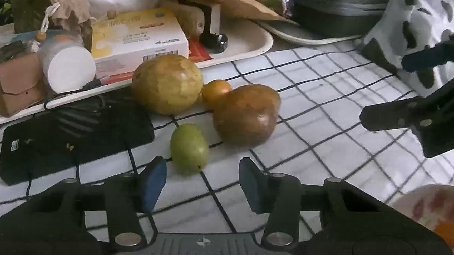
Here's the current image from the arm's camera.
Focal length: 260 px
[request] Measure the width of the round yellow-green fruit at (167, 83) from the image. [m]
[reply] 0.06 m
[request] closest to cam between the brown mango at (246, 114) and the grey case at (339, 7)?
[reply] the brown mango
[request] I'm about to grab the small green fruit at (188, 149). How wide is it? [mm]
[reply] 28 mm
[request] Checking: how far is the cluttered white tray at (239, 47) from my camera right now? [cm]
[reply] 33 cm
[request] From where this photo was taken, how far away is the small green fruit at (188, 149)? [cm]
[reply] 18 cm
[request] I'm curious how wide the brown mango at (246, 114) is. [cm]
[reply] 5 cm
